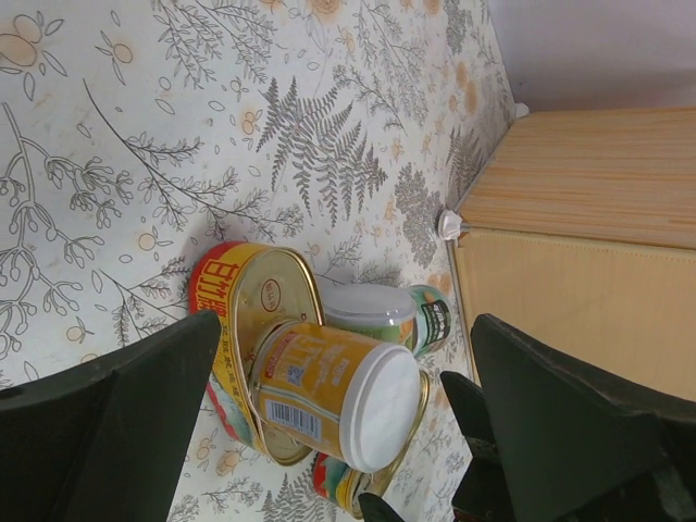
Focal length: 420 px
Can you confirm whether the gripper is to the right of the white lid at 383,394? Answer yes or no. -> no
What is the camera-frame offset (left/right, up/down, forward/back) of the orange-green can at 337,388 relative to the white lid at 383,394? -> 2.2 centimeters to the left / 0.4 centimeters up / 0.6 centimeters back
